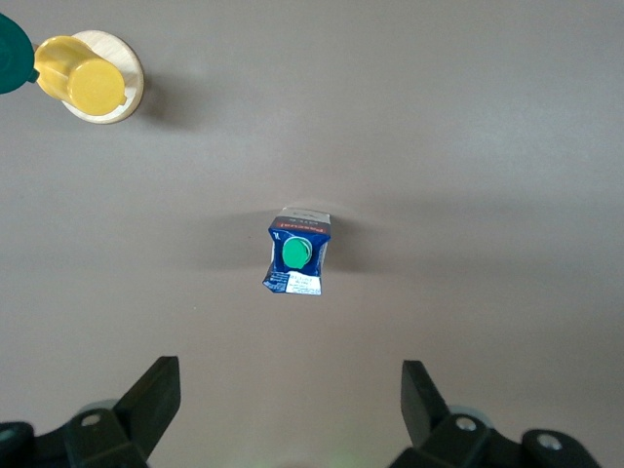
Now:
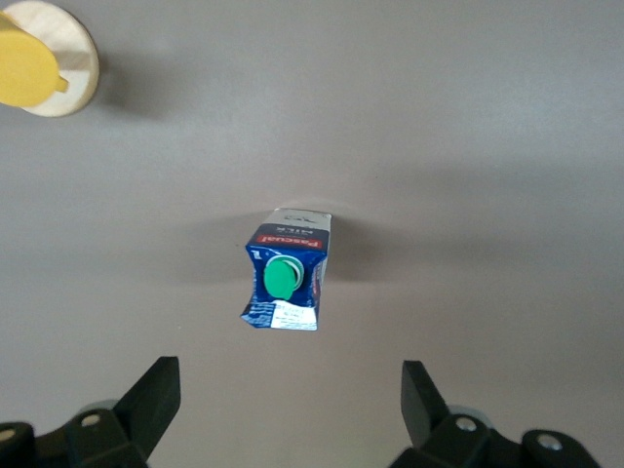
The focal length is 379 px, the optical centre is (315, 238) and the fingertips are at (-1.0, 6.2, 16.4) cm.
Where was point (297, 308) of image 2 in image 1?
[307, 277]
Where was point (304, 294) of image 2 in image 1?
[313, 267]
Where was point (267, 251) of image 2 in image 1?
[285, 233]
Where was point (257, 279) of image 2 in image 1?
[276, 254]
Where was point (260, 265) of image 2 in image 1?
[279, 244]
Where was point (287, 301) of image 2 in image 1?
[299, 272]
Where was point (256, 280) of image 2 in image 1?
[276, 254]
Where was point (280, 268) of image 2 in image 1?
[295, 245]
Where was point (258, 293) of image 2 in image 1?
[277, 265]
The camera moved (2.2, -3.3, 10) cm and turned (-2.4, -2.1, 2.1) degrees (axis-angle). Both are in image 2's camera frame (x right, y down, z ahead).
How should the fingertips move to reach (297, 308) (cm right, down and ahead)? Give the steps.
Match in image 1: (307, 277)
Lens distortion: small
Without the rotation = (307, 277) rotated by (2.4, 2.1, -2.1) degrees = (322, 261)
Disparity in y = 261 - 308 = -47 px
Pixels from centre = 261 - 238 = 23 px
Depth = (focal length * move down - pixels from centre * move ahead) / disparity = (379 * (-3.3) - 23 * 10) / (-47) = (-1250.7 - 230) / (-47) = -1480.7 / (-47) = 31.5 cm
Right of the camera = (x - centre x) * depth / focal length = (297 - 315) * 31.5 / 379 = -1.5 cm
Down from the camera = (y - centre y) * depth / focal length = (308 - 238) * 31.5 / 379 = 5.8 cm
Offset = (right, down, depth) - fingertips = (-1.5, 5.8, 31.5) - (-1.0, 6.2, 16.4) = (-0.5, -0.4, 15.1) cm
Would closing now pinch that exact spot? no
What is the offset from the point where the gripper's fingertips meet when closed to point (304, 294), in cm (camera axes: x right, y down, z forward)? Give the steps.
Match in image 1: (313, 267)
Lens distortion: small
Without the rotation = (313, 267) rotated by (2.4, 2.1, -2.1) degrees = (328, 251)
Disparity in y = 251 - 294 = -43 px
Pixels from centre = 251 - 238 = 13 px
Depth = (focal length * move down - pixels from centre * move ahead) / disparity = (379 * (-3.3) - 13 * 10) / (-43) = (-1250.7 - 130) / (-43) = -1380.7 / (-43) = 32.1 cm
Right of the camera = (x - centre x) * depth / focal length = (304 - 315) * 32.1 / 379 = -0.9 cm
Down from the camera = (y - centre y) * depth / focal length = (294 - 238) * 32.1 / 379 = 4.7 cm
Offset = (right, down, depth) - fingertips = (-0.9, 4.7, 32.1) - (-1.0, 6.2, 16.4) = (0.1, -1.5, 15.7) cm
Would closing now pinch that exact spot? no
